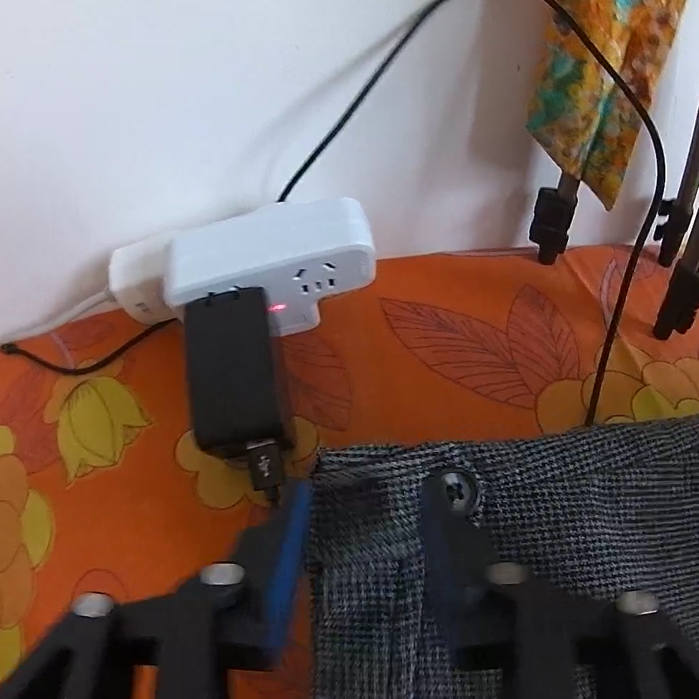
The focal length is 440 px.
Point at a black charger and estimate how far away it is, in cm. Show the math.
Position in the image: (238, 390)
Edge pixels: (189, 402), (287, 390)
Apparent size = sqrt((287 - 189)^2 + (402 - 390)^2) = 99 px
Real size ≈ 4.0 cm
Distance = focal length * real size / apparent size = 440 * 4.0 / 99 = 17.8 cm
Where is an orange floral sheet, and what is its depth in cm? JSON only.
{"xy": [23, 488], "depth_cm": 18.8}
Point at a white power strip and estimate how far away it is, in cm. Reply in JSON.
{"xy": [306, 251], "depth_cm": 17.9}
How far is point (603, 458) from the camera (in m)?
0.147
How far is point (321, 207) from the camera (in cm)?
18.8
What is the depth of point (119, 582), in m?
0.158
